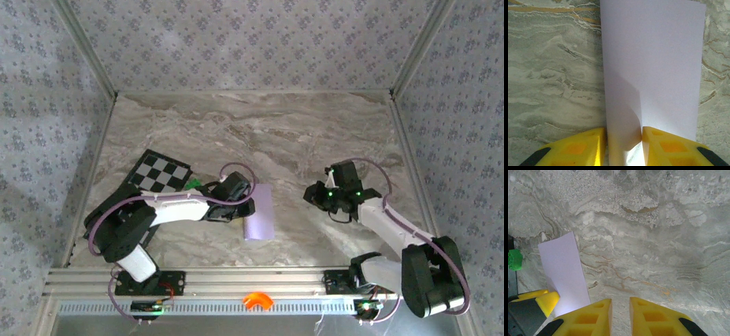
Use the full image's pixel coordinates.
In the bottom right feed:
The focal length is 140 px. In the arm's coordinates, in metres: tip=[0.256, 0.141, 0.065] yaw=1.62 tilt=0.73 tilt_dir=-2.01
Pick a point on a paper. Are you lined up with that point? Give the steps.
Paper: pixel (565, 270)
Going straight down, the gripper lands at: (653, 282)
Offset right in the picture: about -0.157 m
Offset up in the picture: about -0.008 m (measured in the arm's xy plane; from this camera angle, the point appears above the landing spot)
Picture right, in the arm's axes = (cos(yaw), sin(yaw)) = (cos(1.62), sin(1.62)) = (-0.049, 0.999)
Picture up, in the arm's axes = (-sin(yaw), cos(yaw)) = (-0.999, -0.049)
Move = offset right * picture right + offset up * picture up = -0.157 * (-0.049, 0.999) + (-0.008) * (-0.999, -0.049) = (0.016, -0.156) m
Goal = tip + move = (0.256, 0.141) + (0.016, -0.156) = (0.272, -0.015) m
Distance to move = sqrt(0.016^2 + (-0.156)^2) = 0.157 m
Lined up (within 0.02 m)? 0.157 >= 0.02, so no
